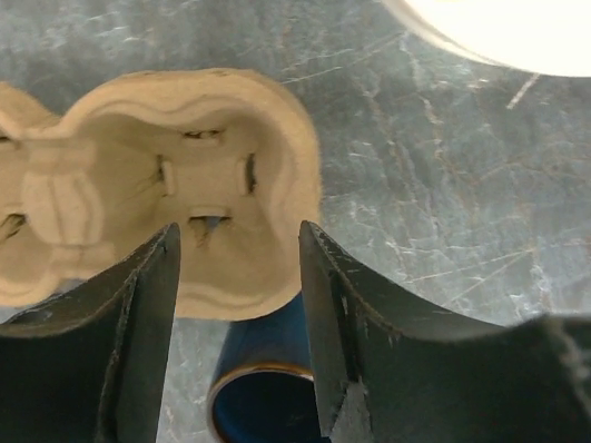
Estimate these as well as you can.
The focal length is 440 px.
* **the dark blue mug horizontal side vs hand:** right
